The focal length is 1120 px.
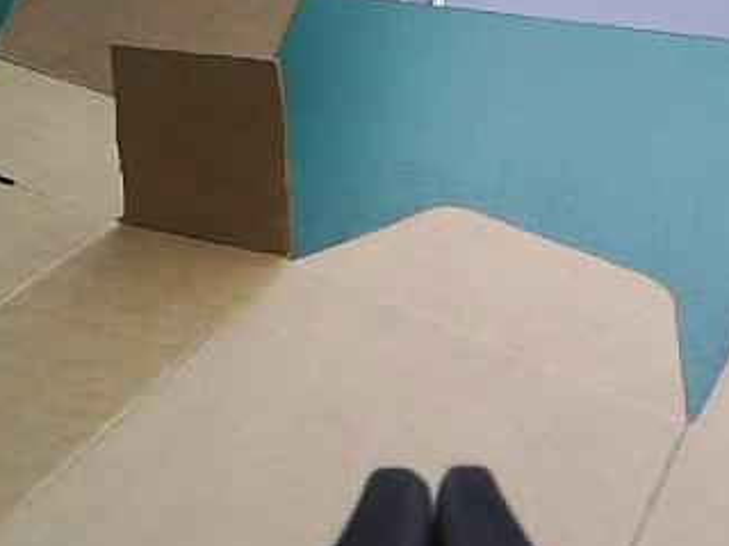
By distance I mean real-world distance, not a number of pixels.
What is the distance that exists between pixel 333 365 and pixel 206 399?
53 millimetres

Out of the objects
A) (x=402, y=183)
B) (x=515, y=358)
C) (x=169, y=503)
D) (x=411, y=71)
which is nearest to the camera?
(x=169, y=503)

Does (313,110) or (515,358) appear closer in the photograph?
(515,358)

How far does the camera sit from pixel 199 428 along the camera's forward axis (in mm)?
423

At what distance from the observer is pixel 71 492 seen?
1.292 ft

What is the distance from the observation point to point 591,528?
393mm

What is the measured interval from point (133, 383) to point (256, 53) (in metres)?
0.253

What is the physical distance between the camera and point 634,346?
47.7cm

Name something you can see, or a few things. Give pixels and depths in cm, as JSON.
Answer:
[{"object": "lid panel", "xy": [372, 422], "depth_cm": 43.0}]

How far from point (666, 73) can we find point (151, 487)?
45.5 cm

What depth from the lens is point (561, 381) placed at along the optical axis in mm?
455

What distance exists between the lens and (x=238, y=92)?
480mm

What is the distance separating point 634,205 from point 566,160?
2.09 inches

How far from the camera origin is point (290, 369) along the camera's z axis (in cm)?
45.3

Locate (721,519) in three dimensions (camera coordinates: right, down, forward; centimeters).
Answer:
(12.7, 8.8, 40.0)

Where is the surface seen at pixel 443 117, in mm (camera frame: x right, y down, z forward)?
(45, -90, 642)

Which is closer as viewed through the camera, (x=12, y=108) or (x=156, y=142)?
(x=156, y=142)

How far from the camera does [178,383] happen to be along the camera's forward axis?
1.451ft
